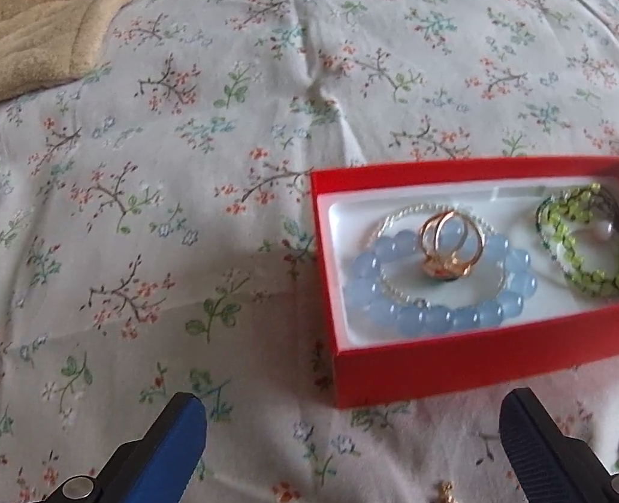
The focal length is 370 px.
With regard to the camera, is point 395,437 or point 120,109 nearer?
point 395,437

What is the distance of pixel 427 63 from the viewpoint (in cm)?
32.1

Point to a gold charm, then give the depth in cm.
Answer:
(446, 502), 15.4 cm

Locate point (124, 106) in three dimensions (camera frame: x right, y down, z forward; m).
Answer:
(-0.153, -0.119, 0.325)

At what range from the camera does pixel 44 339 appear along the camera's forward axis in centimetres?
21.3

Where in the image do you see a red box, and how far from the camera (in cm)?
(482, 356), 15.5 cm

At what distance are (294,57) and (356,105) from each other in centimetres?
7.2

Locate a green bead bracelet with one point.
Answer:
(588, 250)

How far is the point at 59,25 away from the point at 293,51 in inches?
9.74

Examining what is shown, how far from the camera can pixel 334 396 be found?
18.6 centimetres

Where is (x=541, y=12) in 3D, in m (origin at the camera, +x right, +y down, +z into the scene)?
(0.228, -0.248, 0.352)

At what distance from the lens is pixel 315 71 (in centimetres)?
32.1

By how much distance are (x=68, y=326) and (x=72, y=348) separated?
0.01 m

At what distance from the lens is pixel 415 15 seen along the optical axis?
0.34m

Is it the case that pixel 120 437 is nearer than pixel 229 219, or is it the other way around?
pixel 120 437

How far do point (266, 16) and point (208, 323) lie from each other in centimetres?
27.9

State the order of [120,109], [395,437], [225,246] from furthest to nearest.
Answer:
[120,109] → [225,246] → [395,437]

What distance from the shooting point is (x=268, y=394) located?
0.18m

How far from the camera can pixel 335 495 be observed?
15.8 centimetres

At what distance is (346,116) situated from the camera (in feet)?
0.97

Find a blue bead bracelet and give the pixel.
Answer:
(415, 314)
